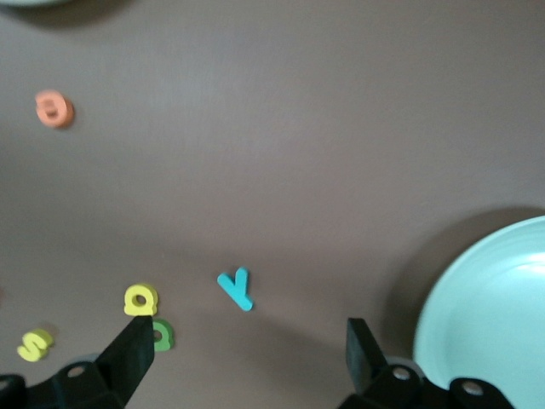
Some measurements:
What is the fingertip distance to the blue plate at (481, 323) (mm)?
183 millimeters

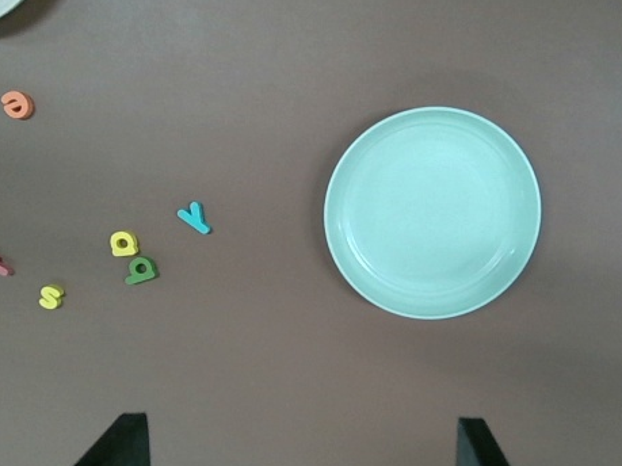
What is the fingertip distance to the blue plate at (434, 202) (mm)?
362 millimeters

